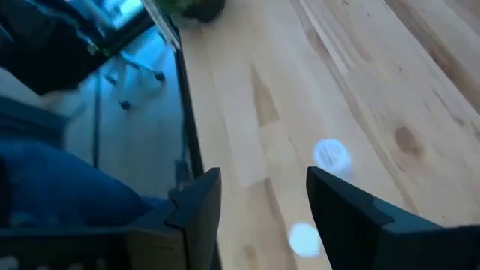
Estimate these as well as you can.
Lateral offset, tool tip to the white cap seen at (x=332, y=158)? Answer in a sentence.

Lining my fingers up with the white cap seen at (x=332, y=158) takes a sideways move of 7.1 cm right.

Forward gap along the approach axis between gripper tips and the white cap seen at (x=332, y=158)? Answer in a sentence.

To be level with the white cap seen at (x=332, y=158), the gripper must still advance 10.9 cm.

